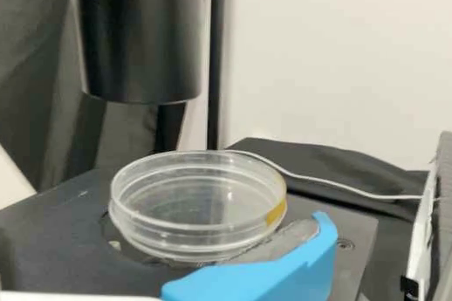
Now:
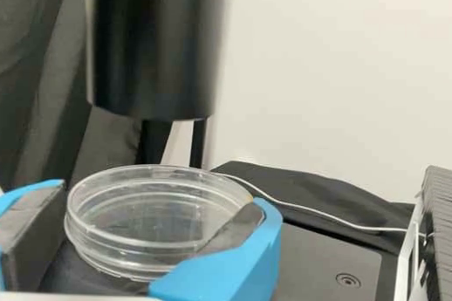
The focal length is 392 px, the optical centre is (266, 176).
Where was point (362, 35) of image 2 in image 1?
[354, 84]
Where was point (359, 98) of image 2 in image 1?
[358, 141]
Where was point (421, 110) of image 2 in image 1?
[418, 149]
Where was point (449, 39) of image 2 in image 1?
[436, 82]
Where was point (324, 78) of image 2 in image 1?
[322, 125]
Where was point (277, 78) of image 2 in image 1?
[279, 129]
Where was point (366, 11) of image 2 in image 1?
[356, 63]
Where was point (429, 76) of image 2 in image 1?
[422, 116]
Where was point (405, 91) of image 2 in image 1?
[400, 132]
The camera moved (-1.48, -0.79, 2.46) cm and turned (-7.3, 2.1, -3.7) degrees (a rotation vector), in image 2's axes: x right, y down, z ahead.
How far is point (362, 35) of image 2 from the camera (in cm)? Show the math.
Match in image 1: (354, 84)
Lens distortion: small
Without the rotation = (354, 84) rotated by (7.3, -2.1, 3.7) degrees = (350, 36)
Parallax in x = 350 − 362 = -12 px
Pixels from centre = 350 − 266 = 84 px
Depth = (focal length × move right − pixels from centre × move ahead) / parallax = (392 × (-1.48) − 84 × 2.46) / (-12) = (-580.16 − 206.64) / (-12) = -786.8 / (-12) = 65.6 cm
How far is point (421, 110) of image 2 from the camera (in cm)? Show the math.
Match in image 1: (418, 149)
Lens distortion: small
Without the rotation = (418, 149) rotated by (7.3, -2.1, 3.7) degrees = (407, 108)
Parallax in x = 407 − 421 = -14 px
Pixels from centre = 407 − 266 = 141 px
Depth = (focal length × move right − pixels from centre × move ahead) / parallax = (392 × (-1.48) − 141 × 2.46) / (-14) = (-580.16 − 346.86) / (-14) = -927.02 / (-14) = 66.2 cm
